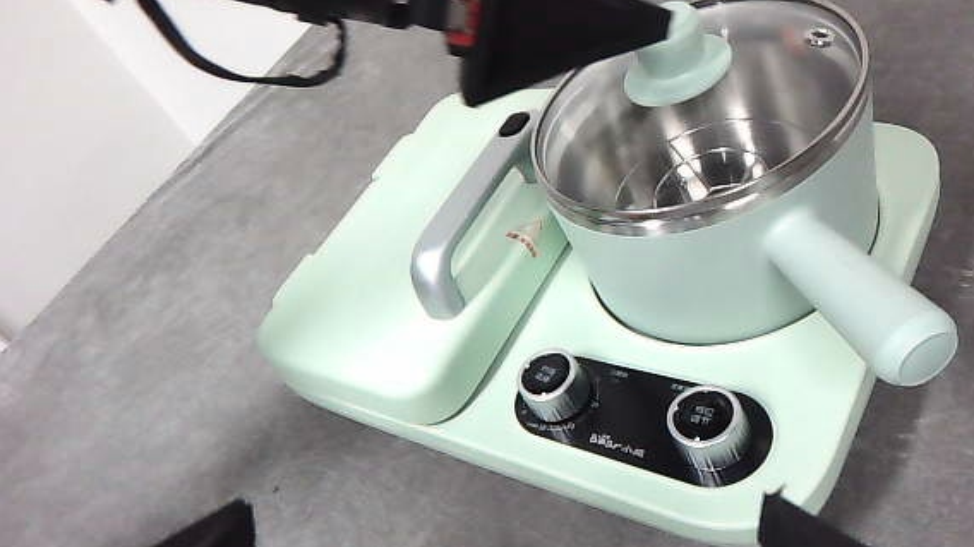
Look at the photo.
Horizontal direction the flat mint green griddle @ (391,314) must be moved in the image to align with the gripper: right.
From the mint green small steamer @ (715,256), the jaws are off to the left as seen in the photo.
